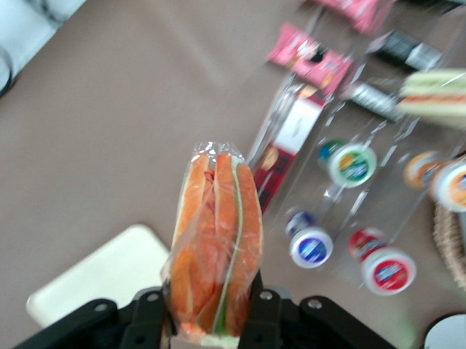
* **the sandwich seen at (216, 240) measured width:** 5cm
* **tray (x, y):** (102, 280)
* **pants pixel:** pants not found
